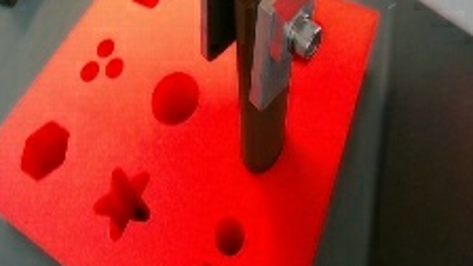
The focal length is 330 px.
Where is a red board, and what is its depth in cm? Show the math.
Location: (119, 161)
Endpoints: (18, 107), (326, 211)
Span in pixels = sqrt((326 - 18)**2 + (211 - 107)**2) = 325 px
Actual span ~ 22.8 cm
Distance from the camera = focal length * actual span / span in pixels = 330 * 22.8 / 325 = 23.2 cm
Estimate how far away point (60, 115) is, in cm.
24.3
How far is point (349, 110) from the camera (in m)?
0.22
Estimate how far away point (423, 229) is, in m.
0.18
